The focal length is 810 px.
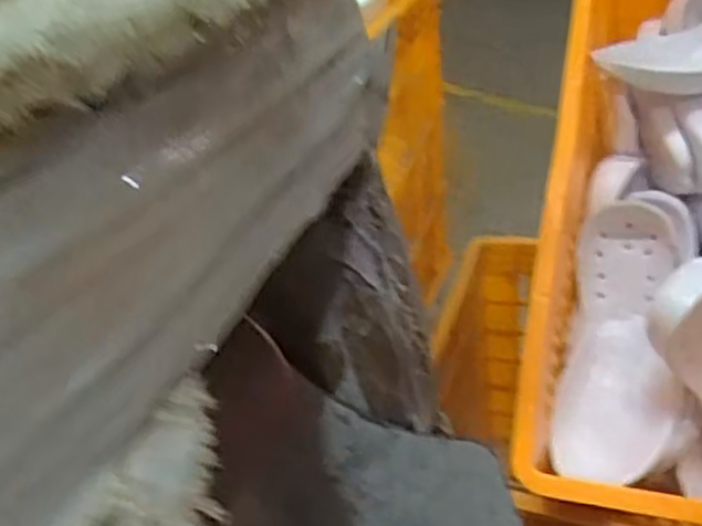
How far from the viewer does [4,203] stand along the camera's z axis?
189 millimetres

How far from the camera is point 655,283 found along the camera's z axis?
2.632 feet

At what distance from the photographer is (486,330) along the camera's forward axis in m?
1.244

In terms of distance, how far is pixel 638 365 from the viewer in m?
0.782

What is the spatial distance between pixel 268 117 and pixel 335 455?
1.138 feet

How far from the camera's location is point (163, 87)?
232mm

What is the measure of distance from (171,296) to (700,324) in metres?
0.610

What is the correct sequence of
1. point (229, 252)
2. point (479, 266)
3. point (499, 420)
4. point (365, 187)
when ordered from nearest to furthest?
1. point (229, 252)
2. point (365, 187)
3. point (479, 266)
4. point (499, 420)

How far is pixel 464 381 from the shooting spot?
129.3 centimetres

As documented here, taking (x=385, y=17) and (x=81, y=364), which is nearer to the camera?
(x=81, y=364)

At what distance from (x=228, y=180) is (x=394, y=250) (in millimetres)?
205

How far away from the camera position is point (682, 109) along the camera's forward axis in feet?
2.735

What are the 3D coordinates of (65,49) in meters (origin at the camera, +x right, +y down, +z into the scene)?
(-0.062, -0.046, 0.179)

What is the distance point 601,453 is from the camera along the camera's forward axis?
2.459ft

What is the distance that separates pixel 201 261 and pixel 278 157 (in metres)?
0.066

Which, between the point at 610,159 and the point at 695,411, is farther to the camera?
the point at 610,159

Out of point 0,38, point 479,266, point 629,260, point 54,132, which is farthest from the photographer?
point 479,266

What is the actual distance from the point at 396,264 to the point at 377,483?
194 millimetres

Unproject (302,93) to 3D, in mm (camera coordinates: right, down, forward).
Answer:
(-20, -69, 331)

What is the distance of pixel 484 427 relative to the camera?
1.334 meters

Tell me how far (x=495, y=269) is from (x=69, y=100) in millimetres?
1024

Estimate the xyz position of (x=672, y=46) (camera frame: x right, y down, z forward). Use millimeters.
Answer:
(342, -230, 846)

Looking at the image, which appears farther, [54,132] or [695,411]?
[695,411]
